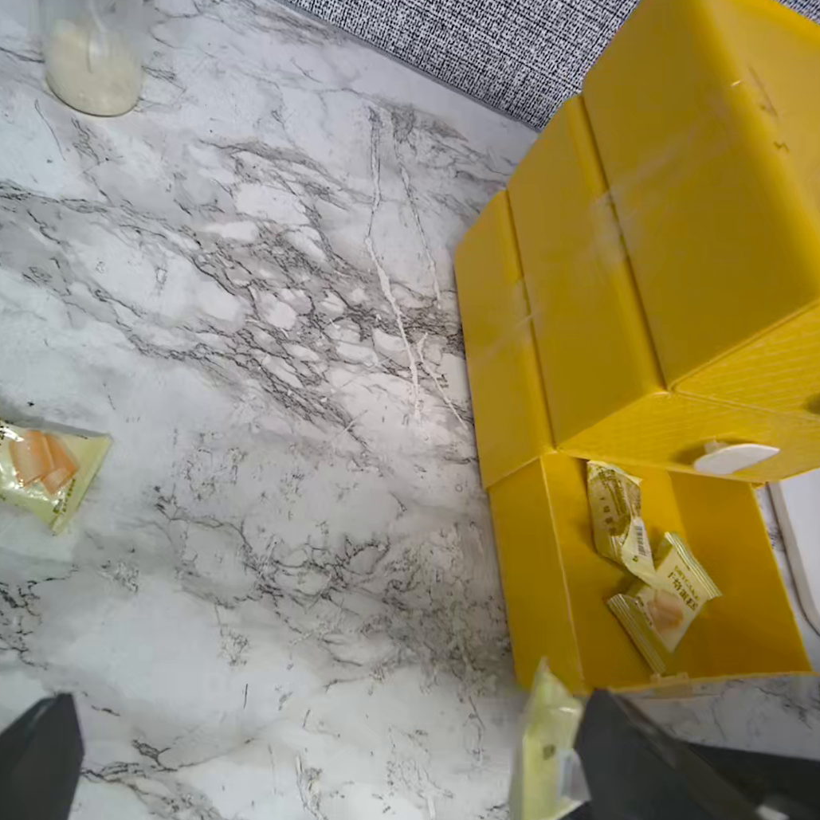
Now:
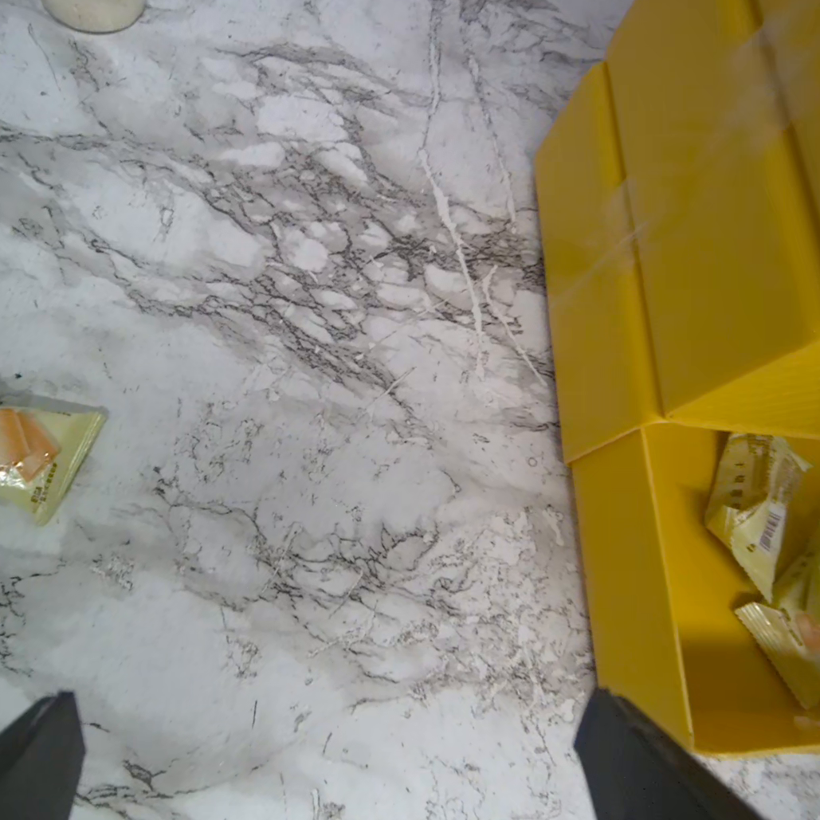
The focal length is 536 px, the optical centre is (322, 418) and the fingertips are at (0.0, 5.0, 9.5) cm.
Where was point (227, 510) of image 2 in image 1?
[218, 523]
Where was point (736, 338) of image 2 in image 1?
[600, 391]
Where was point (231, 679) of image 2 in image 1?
[225, 666]
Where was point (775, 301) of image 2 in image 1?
[622, 367]
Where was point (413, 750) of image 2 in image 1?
[375, 720]
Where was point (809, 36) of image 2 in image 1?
[635, 202]
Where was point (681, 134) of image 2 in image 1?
[559, 250]
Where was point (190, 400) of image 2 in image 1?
[184, 430]
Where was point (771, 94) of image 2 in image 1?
[616, 234]
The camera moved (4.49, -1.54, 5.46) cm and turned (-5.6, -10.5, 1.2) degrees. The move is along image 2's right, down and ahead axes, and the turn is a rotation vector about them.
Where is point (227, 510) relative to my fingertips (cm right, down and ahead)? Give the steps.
In image 1: (218, 523)
Lens distortion: small
Without the rotation = (218, 523) rotated by (5.6, 10.5, -1.2) degrees = (320, 469)
Shift in x = 320 - 227 = 93 px
Pixels from centre = 320 - 322 = -2 px
Depth = (focal length · move right - pixels from centre · move ahead) / shift = (536 · 4.49 - (-2) · 5.46) / 93 = (2406.64 - (-10.92)) / 93 = 2417.56 / 93 = 26.0 cm
Right of the camera ≈ -4.6 cm
Down from the camera ≈ 4.2 cm
Offset = (right, down, depth) - fingertips = (-4.6, 4.2, 26.0) - (0.0, 5.0, 9.5) = (-4.6, -0.8, 16.5) cm
Would the fingertips close on that exact spot? no
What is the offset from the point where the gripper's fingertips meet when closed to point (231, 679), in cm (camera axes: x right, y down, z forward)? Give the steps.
In image 1: (225, 666)
Lens distortion: small
Without the rotation = (225, 666) rotated by (5.6, 10.5, -1.2) degrees = (331, 603)
Shift in x = 331 - 231 = 100 px
Pixels from centre = 331 - 322 = 9 px
Depth = (focal length · move right - pixels from centre · move ahead) / shift = (536 · 4.49 - 9 · 5.46) / 100 = (2406.64 - 49.14) / 100 = 2357.5 / 100 = 23.6 cm
Right of the camera ≈ -4.0 cm
Down from the camera ≈ 10.8 cm
Offset = (right, down, depth) - fingertips = (-4.0, 10.8, 23.6) - (0.0, 5.0, 9.5) = (-4.0, 5.8, 14.1) cm
Would the fingertips close on that exact spot? no
